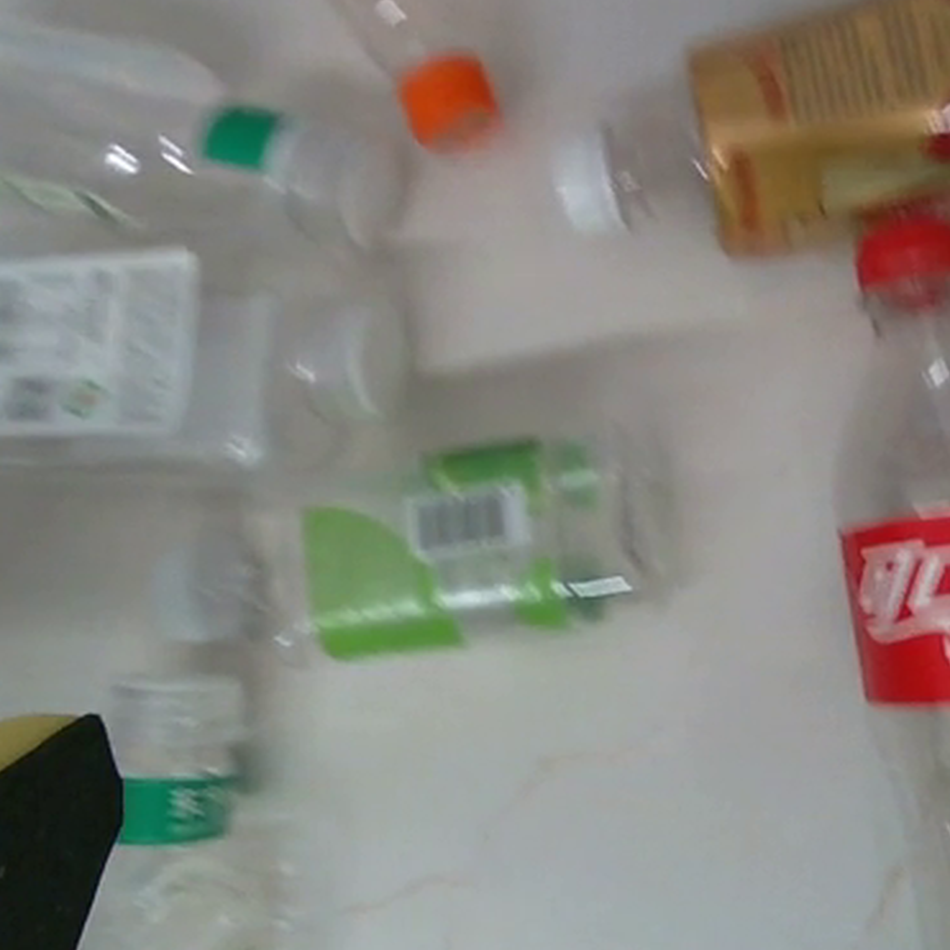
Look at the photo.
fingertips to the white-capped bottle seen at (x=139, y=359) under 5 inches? no
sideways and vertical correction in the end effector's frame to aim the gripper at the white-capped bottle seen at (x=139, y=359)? left by 5.7 inches, down by 2.2 inches
